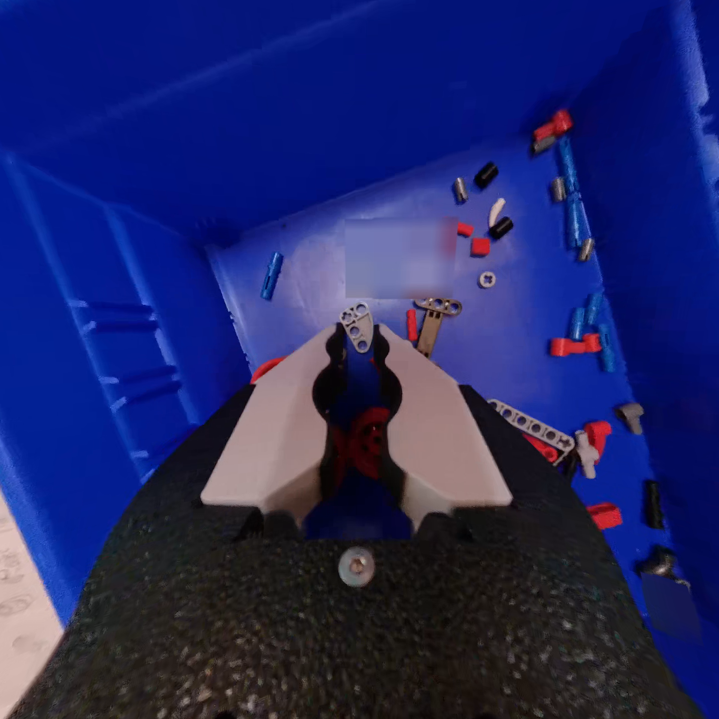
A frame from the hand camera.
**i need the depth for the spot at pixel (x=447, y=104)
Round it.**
~0.11 m

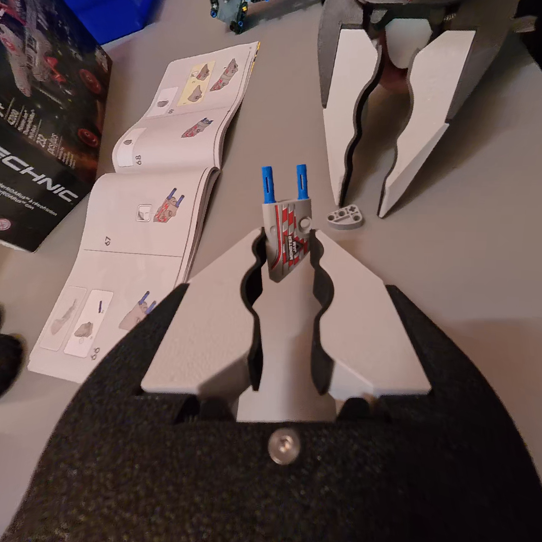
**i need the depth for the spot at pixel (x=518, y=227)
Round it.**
~0.16 m

